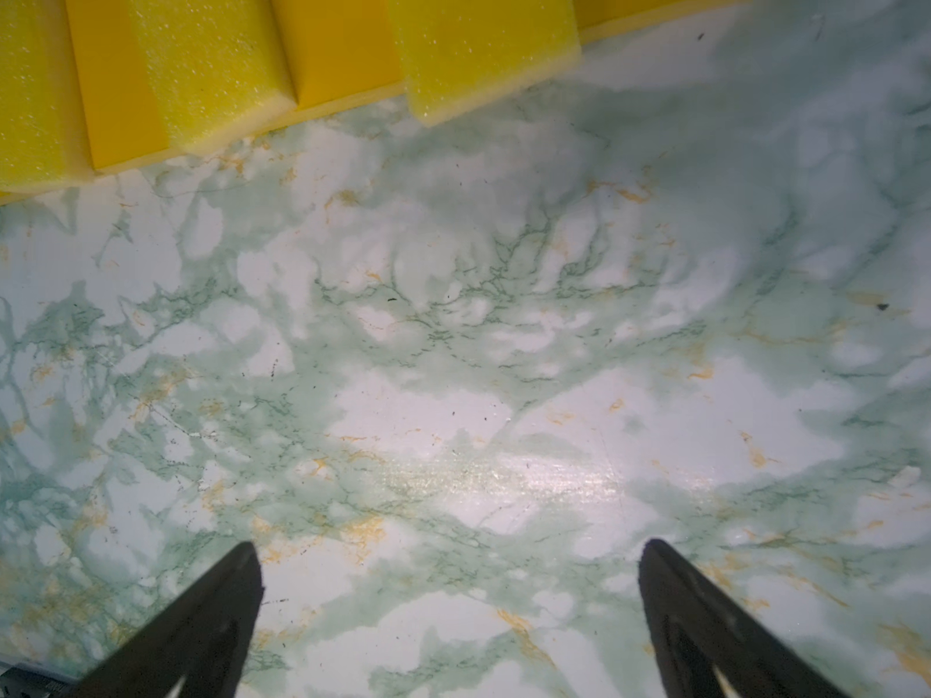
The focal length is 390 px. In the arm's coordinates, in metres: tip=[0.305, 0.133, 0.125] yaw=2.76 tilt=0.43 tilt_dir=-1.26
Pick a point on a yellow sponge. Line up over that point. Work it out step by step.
Yellow sponge: pixel (210, 45)
Where the gripper would land: (502, 415)
Error right in the image ≈ -0.137 m
Error up in the image ≈ 0.168 m
Image right, in the arm's axes = (cos(yaw), sin(yaw)) = (cos(2.76), sin(2.76)) = (-0.928, 0.372)
Image up, in the arm's axes = (-sin(yaw), cos(yaw)) = (-0.372, -0.928)
Move = error right · image right + error up · image up = -0.137 · (-0.928, 0.372) + 0.168 · (-0.372, -0.928) = (0.065, -0.207) m
New position = tip + move = (0.305, 0.133) + (0.065, -0.207) = (0.370, -0.074) m
Distance to move = √(0.065² + (-0.207)²) = 0.217 m
Lined up before the move (within 0.02 m)? 0.217 ≥ 0.02, so no
